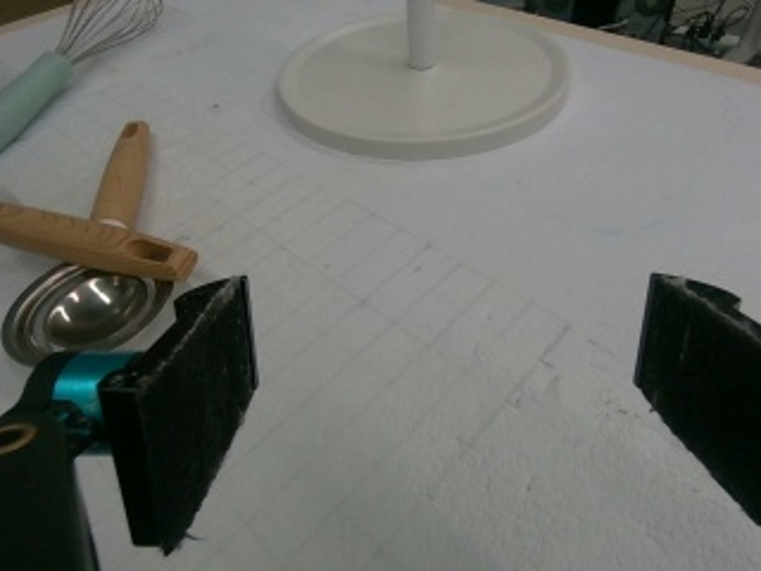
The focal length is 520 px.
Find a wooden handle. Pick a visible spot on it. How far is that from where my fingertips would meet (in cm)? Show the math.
Where the fingertips would meet: at (434, 314), depth ≈ 11.2 cm
Wooden handle: at (101, 246), depth ≈ 23.0 cm
Ahead = object depth − fingertip depth = 23.0 − 11.2 = 11.8 cm
Right of the fingertips ≈ -13.9 cm
Down from the fingertips ≈ -2.3 cm
Total distance = √(ahead² + right² + down²) = √(11.8² + (-13.9)² + (-2.3)²) = 18.4 cm
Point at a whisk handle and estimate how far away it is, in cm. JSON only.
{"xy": [1, 117], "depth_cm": 34.5}
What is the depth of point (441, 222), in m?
0.269
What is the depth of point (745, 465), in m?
0.074
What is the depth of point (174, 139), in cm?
34.5
